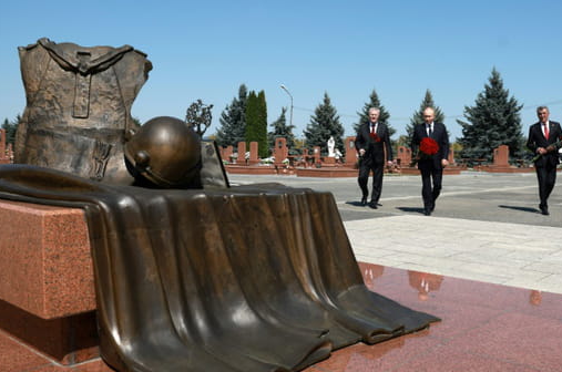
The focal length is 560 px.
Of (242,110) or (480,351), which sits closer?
(480,351)

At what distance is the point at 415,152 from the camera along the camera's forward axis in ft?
41.3

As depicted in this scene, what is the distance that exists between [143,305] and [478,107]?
162 feet

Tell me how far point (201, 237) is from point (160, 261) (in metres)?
0.29

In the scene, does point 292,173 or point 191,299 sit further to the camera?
point 292,173

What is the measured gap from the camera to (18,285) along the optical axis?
2.69 meters

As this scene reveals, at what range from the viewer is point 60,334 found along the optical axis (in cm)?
268

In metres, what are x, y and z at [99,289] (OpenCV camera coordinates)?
(-0.84, 0.48, 2.57)

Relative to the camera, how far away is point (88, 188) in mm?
2904

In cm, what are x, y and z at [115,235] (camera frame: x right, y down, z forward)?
(-77, 23, 262)

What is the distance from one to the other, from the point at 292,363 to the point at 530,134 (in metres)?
8.81

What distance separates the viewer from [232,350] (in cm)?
268

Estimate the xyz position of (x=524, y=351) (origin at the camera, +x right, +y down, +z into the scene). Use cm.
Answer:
(130, 88, 300)

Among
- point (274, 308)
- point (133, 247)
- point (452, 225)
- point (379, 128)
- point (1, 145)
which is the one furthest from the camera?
point (1, 145)

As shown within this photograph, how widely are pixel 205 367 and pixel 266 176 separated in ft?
86.3

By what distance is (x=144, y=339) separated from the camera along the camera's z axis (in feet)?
8.43

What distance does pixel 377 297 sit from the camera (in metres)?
3.71

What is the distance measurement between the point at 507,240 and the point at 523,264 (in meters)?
1.57

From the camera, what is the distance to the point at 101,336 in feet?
8.57

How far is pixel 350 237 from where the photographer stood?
717cm

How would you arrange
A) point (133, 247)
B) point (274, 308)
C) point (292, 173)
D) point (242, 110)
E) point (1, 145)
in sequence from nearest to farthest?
1. point (133, 247)
2. point (274, 308)
3. point (292, 173)
4. point (1, 145)
5. point (242, 110)

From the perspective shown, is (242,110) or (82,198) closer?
(82,198)

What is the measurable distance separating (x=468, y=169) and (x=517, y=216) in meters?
35.2
